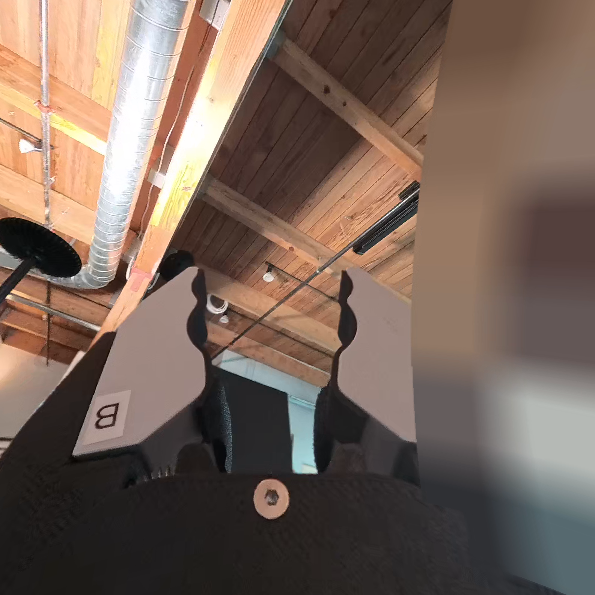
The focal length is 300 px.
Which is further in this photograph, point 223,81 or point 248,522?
point 223,81

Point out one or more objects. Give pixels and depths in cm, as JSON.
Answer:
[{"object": "black lamp stand", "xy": [35, 246], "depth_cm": 142.5}, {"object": "silver duct", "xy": [144, 106], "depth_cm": 159.6}]

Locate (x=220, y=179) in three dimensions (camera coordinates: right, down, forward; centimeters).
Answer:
(-75.2, -112.8, 281.0)

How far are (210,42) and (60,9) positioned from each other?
105.7 cm

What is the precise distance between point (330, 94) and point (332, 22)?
1.364 feet

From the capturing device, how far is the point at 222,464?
61.8 centimetres

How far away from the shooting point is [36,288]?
4.00 metres

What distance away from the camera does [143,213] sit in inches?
123.45

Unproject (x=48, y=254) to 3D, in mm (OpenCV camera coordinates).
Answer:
(-1293, -223, 1462)

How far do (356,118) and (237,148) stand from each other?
3.436 feet

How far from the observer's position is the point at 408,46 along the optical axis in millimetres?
1957

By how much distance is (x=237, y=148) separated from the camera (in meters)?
2.56

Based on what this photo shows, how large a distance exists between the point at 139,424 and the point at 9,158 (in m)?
4.17

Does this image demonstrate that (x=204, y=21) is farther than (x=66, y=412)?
Yes

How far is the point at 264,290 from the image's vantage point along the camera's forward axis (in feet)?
13.41

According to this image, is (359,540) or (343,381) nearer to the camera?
(359,540)

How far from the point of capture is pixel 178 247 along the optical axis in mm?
3586

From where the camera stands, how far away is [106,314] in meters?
4.33
